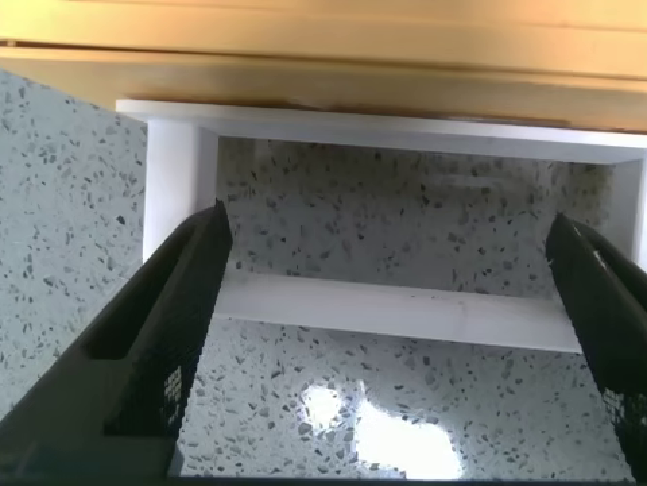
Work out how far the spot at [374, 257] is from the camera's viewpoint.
159 millimeters or so.

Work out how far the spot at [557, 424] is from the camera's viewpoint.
152 millimeters or so.

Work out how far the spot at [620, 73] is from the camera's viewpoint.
73 millimeters or so.

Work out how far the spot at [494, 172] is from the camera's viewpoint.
151 millimeters or so.

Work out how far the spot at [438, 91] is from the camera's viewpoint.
85 millimeters or so.

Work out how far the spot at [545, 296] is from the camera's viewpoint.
151 millimeters or so.

